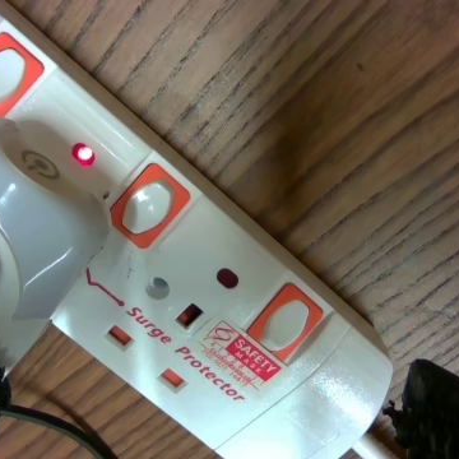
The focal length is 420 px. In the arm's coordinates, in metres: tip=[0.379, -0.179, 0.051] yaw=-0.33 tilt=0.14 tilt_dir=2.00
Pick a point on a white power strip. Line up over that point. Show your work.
White power strip: at (196, 307)
Going straight down, the gripper lands at: (215, 311)
Gap right in the image: about -0.005 m
Gap up in the image: about 0.000 m
Image right, in the arm's axes = (cos(yaw), sin(yaw)) = (cos(-0.33), sin(-0.33)) = (0.946, -0.324)
Image up, in the arm's axes = (-sin(yaw), cos(yaw)) = (0.324, 0.946)
Move = gap right * image right + gap up * image up = -0.005 * (0.946, -0.324) + 0.000 * (0.324, 0.946) = (-0.005, 0.002) m
New position = tip + move = (0.379, -0.179) + (-0.005, 0.002) = (0.374, -0.177) m
Distance to move = sqrt((-0.005)^2 + 0.002^2) = 0.005 m
Lined up before moving (within 0.02 m)? 0.005 < 0.02, so yes
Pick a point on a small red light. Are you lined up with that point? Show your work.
Small red light: at (83, 152)
Going straight down, the gripper lands at: (215, 311)
Gap right in the image: about -0.038 m
Gap up in the image: about 0.046 m
Image right, in the arm's axes = (cos(yaw), sin(yaw)) = (cos(-0.33), sin(-0.33)) = (0.946, -0.324)
Image up, in the arm's axes = (-sin(yaw), cos(yaw)) = (0.324, 0.946)
Move = gap right * image right + gap up * image up = -0.038 * (0.946, -0.324) + 0.046 * (0.324, 0.946) = (-0.021, 0.056) m
New position = tip + move = (0.379, -0.179) + (-0.021, 0.056) = (0.358, -0.123) m
Distance to move = sqrt((-0.021)^2 + 0.056^2) = 0.060 m
Lined up (within 0.02 m)? 0.060 >= 0.02, so no
